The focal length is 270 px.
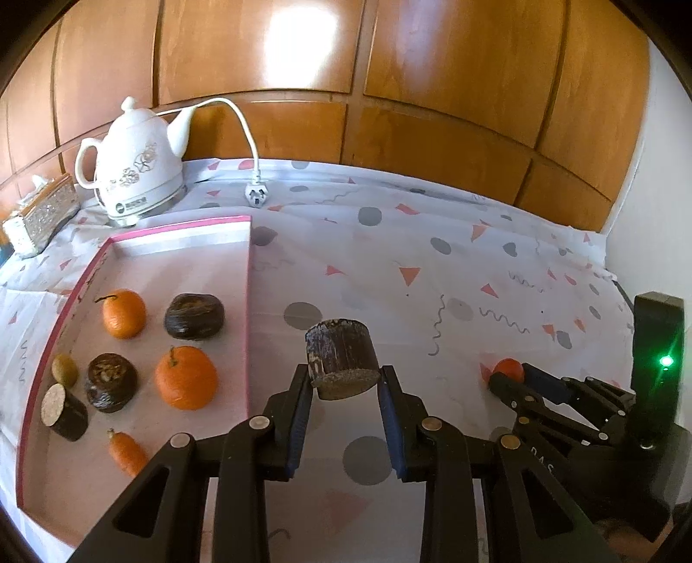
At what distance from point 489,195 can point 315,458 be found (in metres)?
0.559

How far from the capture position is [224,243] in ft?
0.832

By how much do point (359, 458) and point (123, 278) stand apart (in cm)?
27.8

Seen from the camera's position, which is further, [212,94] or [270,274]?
[212,94]

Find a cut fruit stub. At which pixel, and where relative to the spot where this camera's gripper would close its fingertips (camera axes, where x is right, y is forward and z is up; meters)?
(342, 363), offset (0.000, -0.023, 0.009)

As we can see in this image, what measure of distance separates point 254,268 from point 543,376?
272 millimetres

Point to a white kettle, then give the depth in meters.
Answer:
(136, 182), 0.260 meters

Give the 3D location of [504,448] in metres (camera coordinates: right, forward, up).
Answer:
(0.049, 0.061, -0.045)

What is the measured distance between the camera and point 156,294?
0.659ft

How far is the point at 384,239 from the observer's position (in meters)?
0.316

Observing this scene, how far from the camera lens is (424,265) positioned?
0.959ft

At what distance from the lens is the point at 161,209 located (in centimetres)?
31.9

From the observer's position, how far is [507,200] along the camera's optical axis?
468 millimetres

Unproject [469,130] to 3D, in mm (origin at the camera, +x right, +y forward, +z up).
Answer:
(234, 378, 317)

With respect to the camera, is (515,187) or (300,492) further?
(515,187)

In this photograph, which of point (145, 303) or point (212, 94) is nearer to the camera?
point (145, 303)

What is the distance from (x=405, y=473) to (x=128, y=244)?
1.091ft

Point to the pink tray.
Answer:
(242, 312)

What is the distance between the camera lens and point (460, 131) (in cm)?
38.1

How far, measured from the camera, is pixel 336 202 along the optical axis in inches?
14.52
